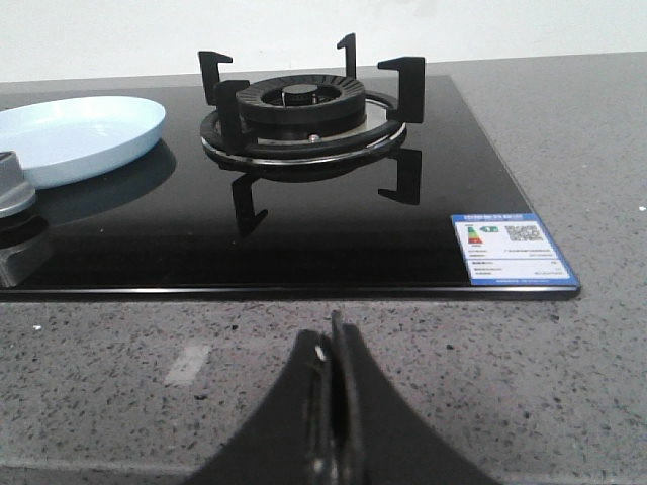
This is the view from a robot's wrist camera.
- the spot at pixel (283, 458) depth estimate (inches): 3
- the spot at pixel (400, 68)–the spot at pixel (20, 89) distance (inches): 22
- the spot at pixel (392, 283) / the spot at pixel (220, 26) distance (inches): 22
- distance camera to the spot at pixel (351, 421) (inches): 3
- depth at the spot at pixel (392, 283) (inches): 9
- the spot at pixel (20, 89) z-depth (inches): 26
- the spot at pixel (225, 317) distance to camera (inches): 9
